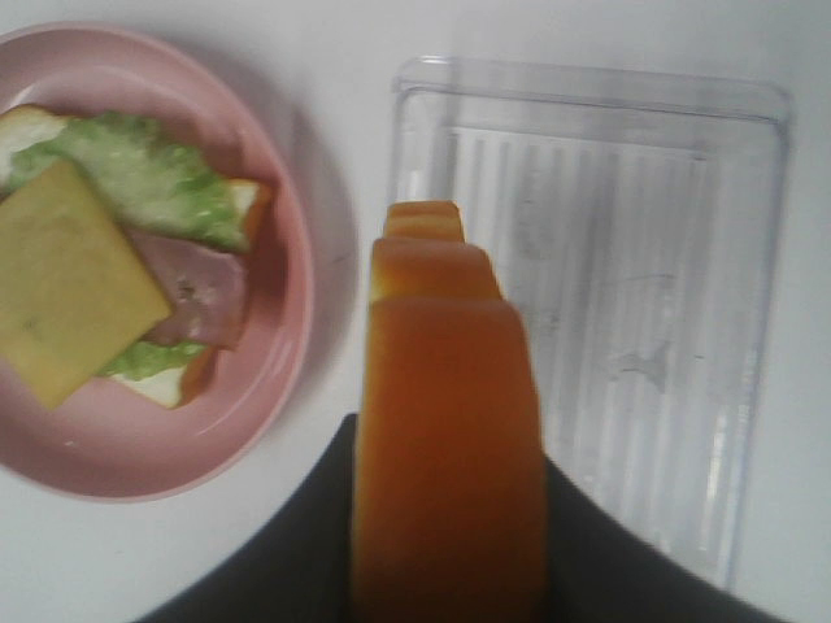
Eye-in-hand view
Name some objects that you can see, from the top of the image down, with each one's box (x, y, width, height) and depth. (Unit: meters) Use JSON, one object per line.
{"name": "pink plate", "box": [0, 23, 313, 477], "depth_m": 0.308}
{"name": "clear plastic tray", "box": [391, 57, 397, 530], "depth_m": 0.266}
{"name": "bread slice", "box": [0, 104, 273, 304], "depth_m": 0.286}
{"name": "yellow cheese slice", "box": [0, 161, 171, 247], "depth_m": 0.272}
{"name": "pink ham slice", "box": [127, 230, 120, 118], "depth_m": 0.266}

